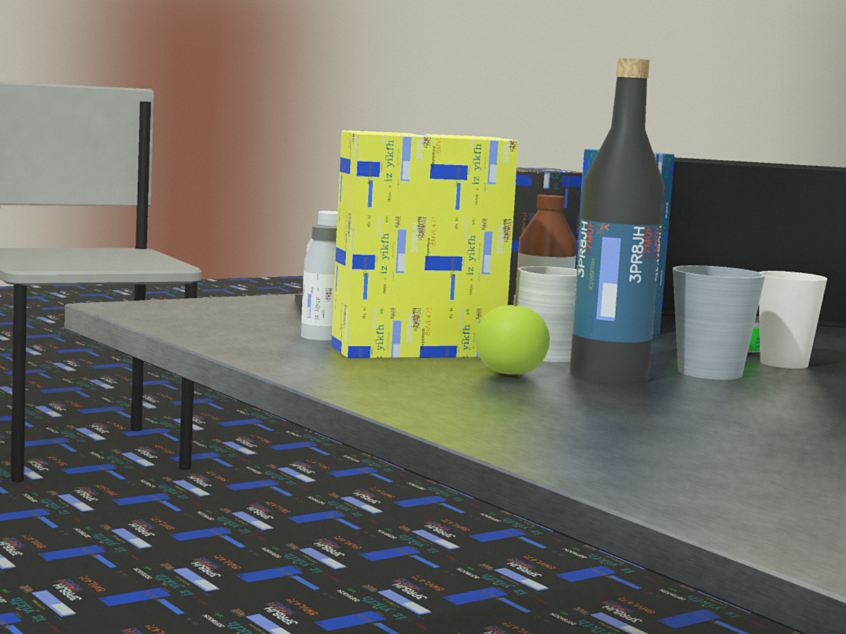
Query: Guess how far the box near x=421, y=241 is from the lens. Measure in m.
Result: About 1.45 m from the camera.
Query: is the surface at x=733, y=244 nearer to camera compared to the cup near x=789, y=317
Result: No
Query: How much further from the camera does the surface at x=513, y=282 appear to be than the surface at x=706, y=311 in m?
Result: 0.28 m behind.
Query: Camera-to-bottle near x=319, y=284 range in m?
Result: About 1.53 m from the camera.
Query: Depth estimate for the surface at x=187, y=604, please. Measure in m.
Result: 2.54 m.
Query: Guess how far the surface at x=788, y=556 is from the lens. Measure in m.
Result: The depth is 0.89 m.
